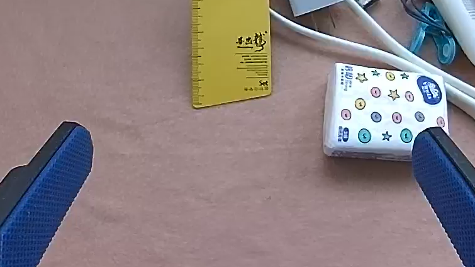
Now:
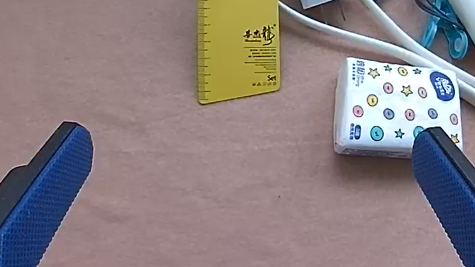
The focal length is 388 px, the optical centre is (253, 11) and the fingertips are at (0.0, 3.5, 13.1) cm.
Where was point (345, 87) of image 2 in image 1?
[333, 92]
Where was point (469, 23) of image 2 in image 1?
[457, 29]
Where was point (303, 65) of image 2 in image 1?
[293, 71]
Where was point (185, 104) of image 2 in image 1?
[179, 109]
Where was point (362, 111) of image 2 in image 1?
[350, 114]
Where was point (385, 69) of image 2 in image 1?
[373, 74]
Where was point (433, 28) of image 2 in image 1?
[422, 34]
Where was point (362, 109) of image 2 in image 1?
[350, 113]
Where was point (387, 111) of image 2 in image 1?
[374, 115]
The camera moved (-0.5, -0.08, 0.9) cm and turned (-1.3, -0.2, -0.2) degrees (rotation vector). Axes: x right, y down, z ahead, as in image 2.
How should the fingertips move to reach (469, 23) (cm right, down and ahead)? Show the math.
Same point in image 1: (457, 29)
Lens distortion: too large to triangulate
Depth by eye ≈ 23.8 cm
Right of the camera ≈ 14.9 cm
Down from the camera ≈ 0.8 cm
Offset = (right, down, depth) − fingertips = (14.9, 0.8, 23.8) − (0.0, 3.5, 13.1) = (14.9, -2.7, 10.7) cm
Between the fingers? no
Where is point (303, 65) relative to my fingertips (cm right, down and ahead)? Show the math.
Same point in image 1: (293, 71)
Lens distortion: small
With the camera's turn undone = (293, 71) rotated by (1.3, 0.2, 0.2) degrees = (294, 62)
Disparity in x = 294 − 303 = -9 px, too small to triangulate
Depth by eye ≈ 24.6 cm
Right of the camera = (x − centre x) × depth / focal length = (303 − 253) × 24.6 / 388 = 3.2 cm
Down from the camera = (y − centre y) × depth / focal length = (65 − 11) × 24.6 / 388 = 3.4 cm
Offset = (right, down, depth) − fingertips = (3.2, 3.4, 24.6) − (0.0, 3.5, 13.1) = (3.2, -0.1, 11.5) cm
Between the fingers? no
